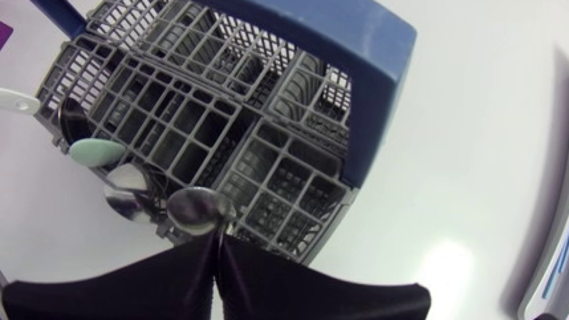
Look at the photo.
depth reading for the green spoon near (96, 149): 12.9 cm
camera depth of the metal spoon near (198, 209): 12.3 cm
farther object (the point at (261, 148) | the point at (125, 173)): the point at (261, 148)
distance from camera to the point at (146, 234): 25.6 cm
nearer of the point at (280, 136) and the point at (13, 276): the point at (280, 136)
sensor-to-point at (291, 233) distance: 13.8 cm
Euclidean distance the point at (291, 233) to the green spoon near (96, 149): 10.5 cm
the point at (275, 210) depth from viewpoint: 13.9 cm
